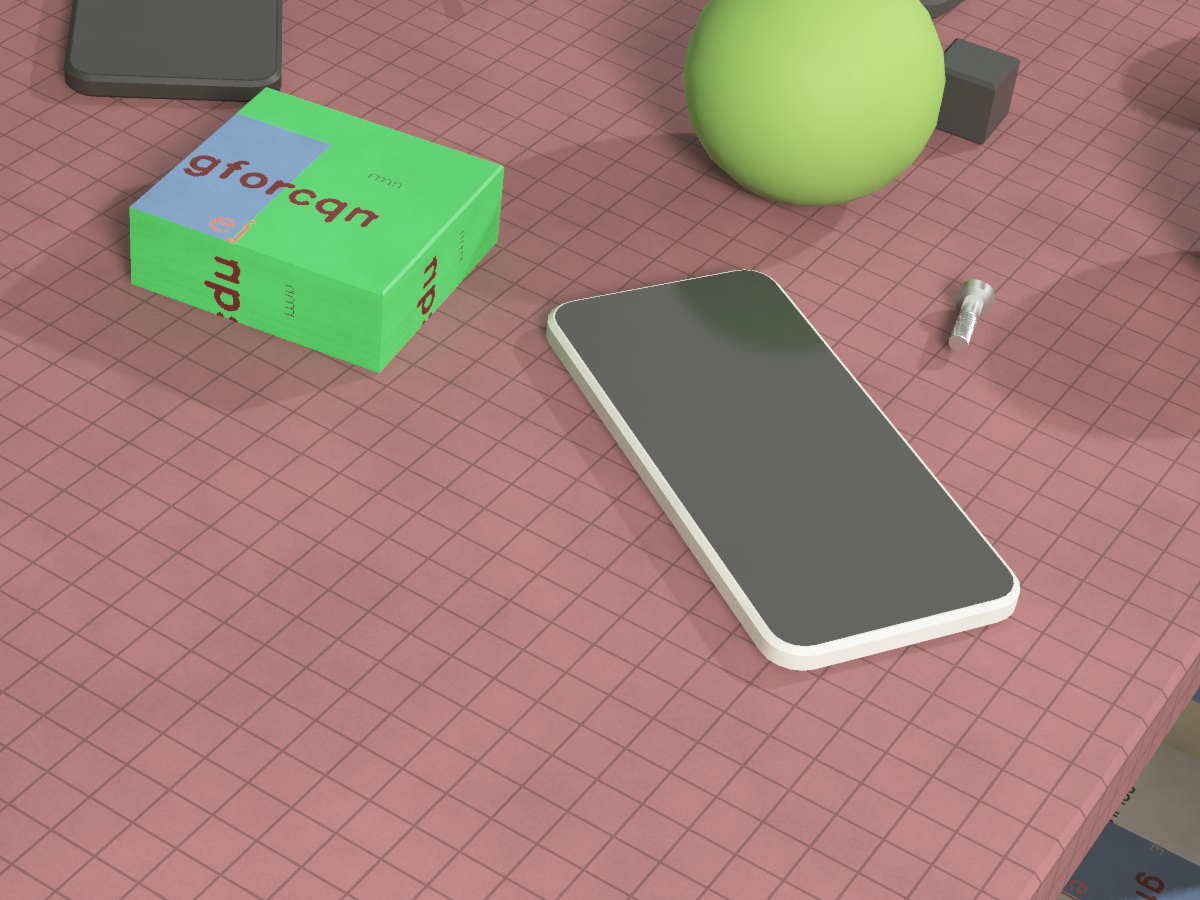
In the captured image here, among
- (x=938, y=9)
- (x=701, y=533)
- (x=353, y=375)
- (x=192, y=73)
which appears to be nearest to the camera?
(x=701, y=533)

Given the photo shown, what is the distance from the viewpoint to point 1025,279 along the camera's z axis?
77.8 cm

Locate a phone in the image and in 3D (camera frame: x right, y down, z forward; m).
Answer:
(780,470), at (0.049, 0.006, 0.682)

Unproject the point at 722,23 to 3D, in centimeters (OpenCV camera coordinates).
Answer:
(3.7, -12.9, 76.2)

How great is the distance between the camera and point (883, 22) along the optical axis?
0.753 m

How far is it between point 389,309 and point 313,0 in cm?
20.7

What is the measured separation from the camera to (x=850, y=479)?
681mm

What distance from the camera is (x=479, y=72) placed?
84.1 cm

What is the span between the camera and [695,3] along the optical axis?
89.1 centimetres

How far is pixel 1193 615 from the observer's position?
0.665m

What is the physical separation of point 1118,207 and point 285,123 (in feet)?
0.882

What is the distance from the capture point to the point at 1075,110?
2.822 feet

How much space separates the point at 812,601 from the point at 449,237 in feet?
0.531

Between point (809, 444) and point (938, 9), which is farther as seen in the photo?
point (938, 9)

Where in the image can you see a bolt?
(970, 310)

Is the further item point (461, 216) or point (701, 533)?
point (461, 216)

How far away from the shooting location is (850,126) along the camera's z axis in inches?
29.58

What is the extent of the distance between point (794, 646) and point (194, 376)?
189 millimetres

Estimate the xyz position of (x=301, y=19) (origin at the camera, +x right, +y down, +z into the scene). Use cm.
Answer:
(-10.1, -14.6, 85.6)
